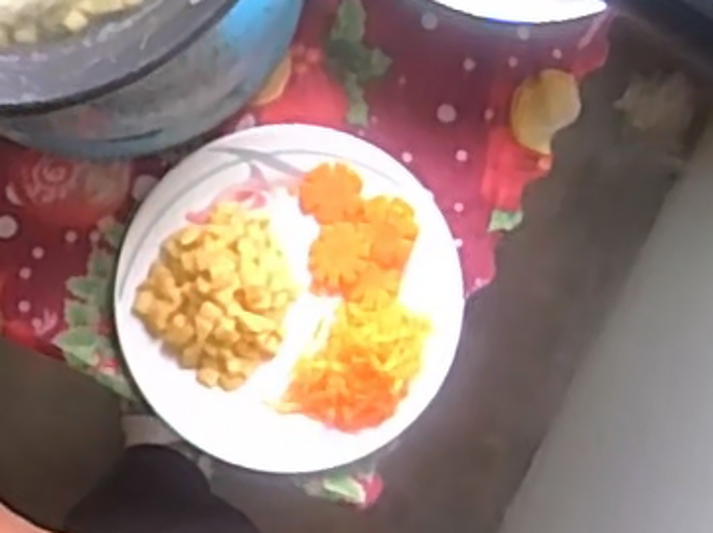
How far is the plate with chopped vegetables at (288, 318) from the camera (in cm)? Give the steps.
Edges: (288, 123), (288, 478)
Actual size ~ 21.8 cm
Size in pixels = 478 - 123 = 355 px
Focal length ~ 1160 px
Distance = focal length * actual size / size in pixels = 1160 * 21.8 / 355 = 71.2 cm
